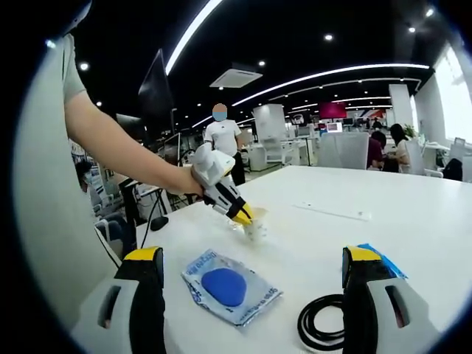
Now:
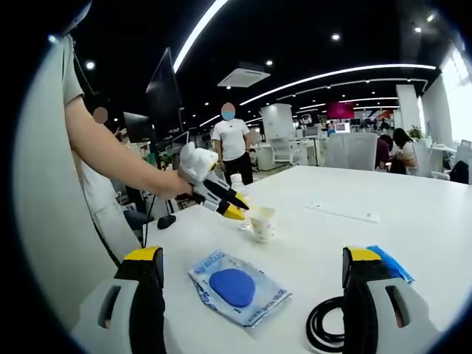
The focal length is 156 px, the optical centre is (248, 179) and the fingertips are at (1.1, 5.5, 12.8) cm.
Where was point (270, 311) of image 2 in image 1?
[261, 310]
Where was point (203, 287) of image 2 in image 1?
[196, 287]
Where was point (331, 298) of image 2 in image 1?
[323, 296]
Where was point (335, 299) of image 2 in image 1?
[327, 296]
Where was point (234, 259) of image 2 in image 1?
[226, 259]
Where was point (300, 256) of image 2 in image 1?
[291, 255]
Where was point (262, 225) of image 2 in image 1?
[253, 225]
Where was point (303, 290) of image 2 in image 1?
[295, 288]
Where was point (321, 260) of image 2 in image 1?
[314, 258]
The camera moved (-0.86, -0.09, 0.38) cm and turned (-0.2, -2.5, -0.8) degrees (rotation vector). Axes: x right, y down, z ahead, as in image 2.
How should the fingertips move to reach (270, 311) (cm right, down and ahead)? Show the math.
Match in image 1: (261, 310)
Lens distortion: too large to triangulate
Estimated depth: about 20.1 cm
Right of the camera: about 3.8 cm
Down from the camera: about 23.4 cm
Offset = (right, down, depth) - fingertips = (3.8, 23.4, 20.1) - (1.1, 5.5, 12.8) = (2.7, 17.9, 7.3) cm
Between the fingers? no
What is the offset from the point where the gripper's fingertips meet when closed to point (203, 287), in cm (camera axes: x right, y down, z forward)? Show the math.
Match in image 1: (196, 287)
Lens distortion: too large to triangulate
Estimated depth: about 27.0 cm
Right of the camera: about -9.8 cm
Down from the camera: about 23.5 cm
Offset = (right, down, depth) - fingertips = (-9.8, 23.5, 27.0) - (1.1, 5.5, 12.8) = (-10.9, 18.0, 14.2) cm
Between the fingers? no
